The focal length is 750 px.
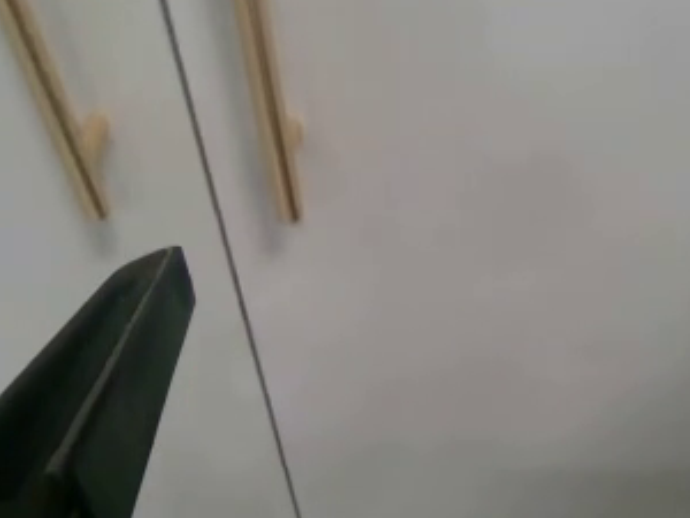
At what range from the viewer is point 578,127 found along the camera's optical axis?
278 mm

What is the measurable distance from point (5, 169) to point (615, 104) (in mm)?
239

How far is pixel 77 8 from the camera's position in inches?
10.42

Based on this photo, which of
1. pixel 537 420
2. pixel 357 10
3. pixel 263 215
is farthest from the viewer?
pixel 537 420

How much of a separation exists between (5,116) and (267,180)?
0.326ft

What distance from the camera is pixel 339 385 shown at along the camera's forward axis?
0.398 m

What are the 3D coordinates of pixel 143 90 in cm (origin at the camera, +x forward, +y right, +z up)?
(28.5, -7.3, 6.1)

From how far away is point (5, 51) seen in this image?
0.279m

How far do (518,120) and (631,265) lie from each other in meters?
0.093

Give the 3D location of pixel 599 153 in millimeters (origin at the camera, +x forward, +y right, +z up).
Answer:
(284, 98, 41)

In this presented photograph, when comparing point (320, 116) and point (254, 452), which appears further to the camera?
point (254, 452)

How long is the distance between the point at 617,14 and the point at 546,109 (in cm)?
4.1

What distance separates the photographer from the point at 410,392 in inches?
15.61

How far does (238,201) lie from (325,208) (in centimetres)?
3.6

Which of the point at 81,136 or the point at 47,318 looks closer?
the point at 81,136

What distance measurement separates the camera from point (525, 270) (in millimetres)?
329

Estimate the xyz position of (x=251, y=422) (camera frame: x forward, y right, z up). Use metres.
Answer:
(0.428, -0.052, -0.093)

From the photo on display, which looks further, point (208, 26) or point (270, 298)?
point (270, 298)

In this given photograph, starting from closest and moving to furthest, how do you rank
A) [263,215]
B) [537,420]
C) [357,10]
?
[357,10], [263,215], [537,420]

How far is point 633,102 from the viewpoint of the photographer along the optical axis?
0.879 ft

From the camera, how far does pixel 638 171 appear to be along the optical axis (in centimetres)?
28.8

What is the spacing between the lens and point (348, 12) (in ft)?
0.840

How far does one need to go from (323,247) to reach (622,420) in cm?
19.9
